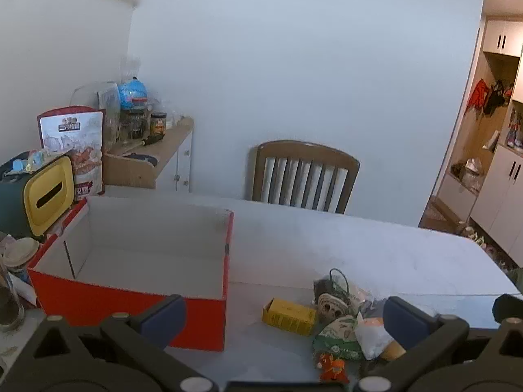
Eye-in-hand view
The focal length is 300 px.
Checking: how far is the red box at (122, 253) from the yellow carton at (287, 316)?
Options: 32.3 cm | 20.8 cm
32.3 cm
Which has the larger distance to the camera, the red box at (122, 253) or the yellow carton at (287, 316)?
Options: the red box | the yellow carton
the red box
